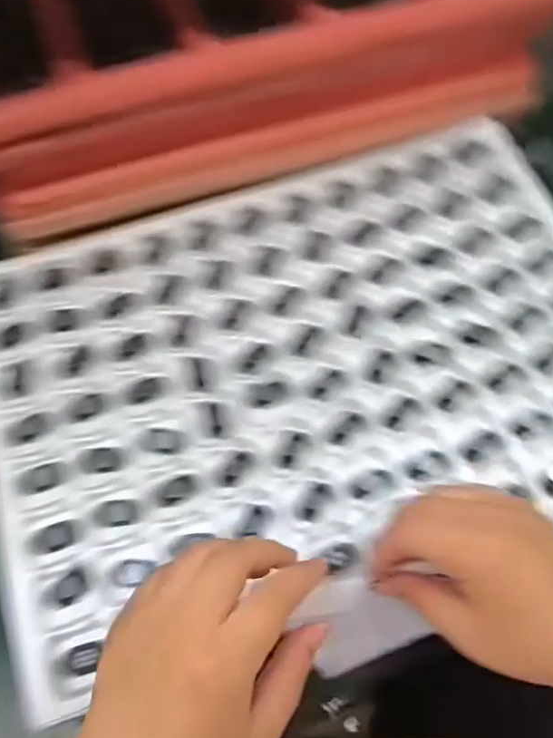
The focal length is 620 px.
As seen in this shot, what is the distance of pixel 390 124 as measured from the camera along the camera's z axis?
0.57 m

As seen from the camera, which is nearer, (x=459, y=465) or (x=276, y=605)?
(x=276, y=605)

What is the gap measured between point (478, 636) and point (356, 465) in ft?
0.57

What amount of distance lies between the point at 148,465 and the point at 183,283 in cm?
16.1

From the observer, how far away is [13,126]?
18.17 inches

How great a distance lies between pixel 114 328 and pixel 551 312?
360mm

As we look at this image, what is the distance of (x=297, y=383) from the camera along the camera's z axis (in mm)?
486

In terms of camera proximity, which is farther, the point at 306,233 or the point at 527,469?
the point at 306,233

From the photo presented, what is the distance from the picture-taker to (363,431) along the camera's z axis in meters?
0.47

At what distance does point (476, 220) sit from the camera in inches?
22.04

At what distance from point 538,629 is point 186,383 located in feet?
0.97

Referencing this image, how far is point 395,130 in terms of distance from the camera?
0.57m

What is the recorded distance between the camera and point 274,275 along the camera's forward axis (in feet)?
1.75

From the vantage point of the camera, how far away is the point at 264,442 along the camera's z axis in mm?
463

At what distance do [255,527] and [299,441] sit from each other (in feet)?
0.23

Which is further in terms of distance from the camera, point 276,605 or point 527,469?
point 527,469

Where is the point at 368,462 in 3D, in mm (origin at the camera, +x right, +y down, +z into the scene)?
(67, 70, 457)

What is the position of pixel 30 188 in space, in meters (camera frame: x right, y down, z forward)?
(-0.194, -0.141, 0.493)

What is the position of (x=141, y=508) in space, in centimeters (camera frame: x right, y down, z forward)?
(-9.6, 10.0, 44.4)

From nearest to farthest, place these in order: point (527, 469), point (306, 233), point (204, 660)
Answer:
1. point (204, 660)
2. point (527, 469)
3. point (306, 233)

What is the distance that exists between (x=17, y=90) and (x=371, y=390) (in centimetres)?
34.4

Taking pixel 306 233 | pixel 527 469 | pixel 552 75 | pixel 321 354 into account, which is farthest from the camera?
pixel 552 75

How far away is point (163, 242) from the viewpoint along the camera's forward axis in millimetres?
551
